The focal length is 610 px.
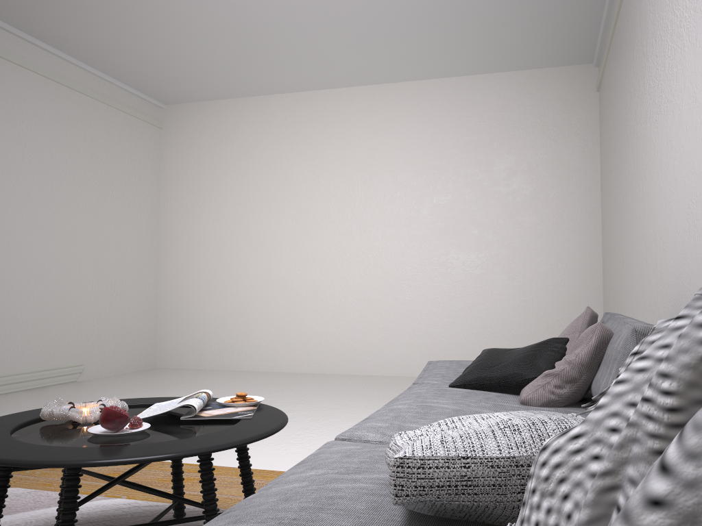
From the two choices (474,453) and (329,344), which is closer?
(474,453)

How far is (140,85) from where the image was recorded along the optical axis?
267 inches

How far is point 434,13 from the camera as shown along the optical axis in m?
5.08

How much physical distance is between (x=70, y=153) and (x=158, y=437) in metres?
5.22

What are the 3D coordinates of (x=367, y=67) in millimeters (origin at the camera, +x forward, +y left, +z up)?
(6262, 85, 2025)

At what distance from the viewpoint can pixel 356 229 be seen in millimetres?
6728

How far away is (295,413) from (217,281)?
10.4 ft

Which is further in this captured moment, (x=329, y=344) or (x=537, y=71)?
(x=329, y=344)

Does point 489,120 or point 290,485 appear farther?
point 489,120

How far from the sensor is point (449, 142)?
650cm

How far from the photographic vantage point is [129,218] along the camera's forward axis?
22.5ft

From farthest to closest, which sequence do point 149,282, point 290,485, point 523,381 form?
point 149,282 > point 523,381 > point 290,485

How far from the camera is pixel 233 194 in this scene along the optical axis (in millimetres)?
7163

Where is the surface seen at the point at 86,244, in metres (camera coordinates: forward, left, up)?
(6.21, 2.96, 0.19)

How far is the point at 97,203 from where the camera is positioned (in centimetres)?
638

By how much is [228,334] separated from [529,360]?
208 inches

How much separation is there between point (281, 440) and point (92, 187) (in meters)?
4.07

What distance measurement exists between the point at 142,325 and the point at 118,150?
201 centimetres

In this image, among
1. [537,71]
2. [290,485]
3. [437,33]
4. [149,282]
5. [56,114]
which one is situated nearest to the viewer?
[290,485]

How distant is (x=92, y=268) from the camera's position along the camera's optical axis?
6301 millimetres

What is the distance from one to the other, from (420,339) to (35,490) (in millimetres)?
4349

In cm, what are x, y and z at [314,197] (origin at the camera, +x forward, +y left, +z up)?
(689, 69, 75)

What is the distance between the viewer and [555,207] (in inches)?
243
